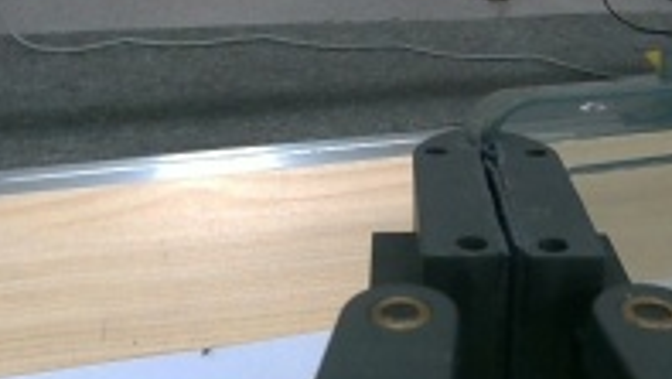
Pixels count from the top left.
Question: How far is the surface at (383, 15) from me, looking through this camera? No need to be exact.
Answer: 158 centimetres.

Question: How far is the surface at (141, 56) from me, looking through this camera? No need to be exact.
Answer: 142 centimetres.

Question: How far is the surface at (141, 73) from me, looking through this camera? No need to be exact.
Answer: 139 centimetres.

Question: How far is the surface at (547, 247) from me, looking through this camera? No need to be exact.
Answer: 8 centimetres.

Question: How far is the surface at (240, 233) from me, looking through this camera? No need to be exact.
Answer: 30 centimetres.

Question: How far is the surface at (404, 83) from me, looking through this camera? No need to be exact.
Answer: 142 centimetres.

